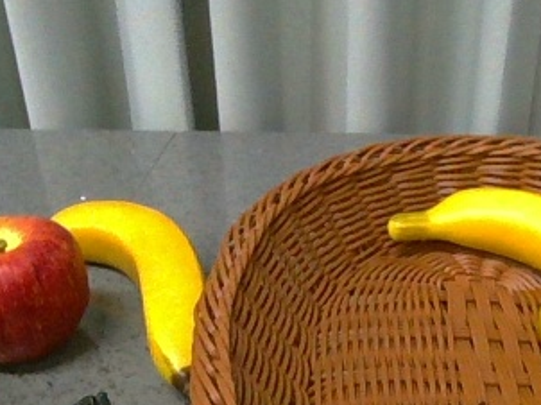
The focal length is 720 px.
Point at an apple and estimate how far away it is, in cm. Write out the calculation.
Pixel: (8, 275)
Opposite edges: (8, 215), (8, 362)
Size in pixels = 362 - 215 = 147 px
True size ≈ 7.3 cm
Distance = focal length × true size / size in pixels = 720 × 7.3 / 147 = 35.8 cm
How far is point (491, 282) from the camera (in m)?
0.400
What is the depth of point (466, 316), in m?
0.374
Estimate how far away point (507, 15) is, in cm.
60.3
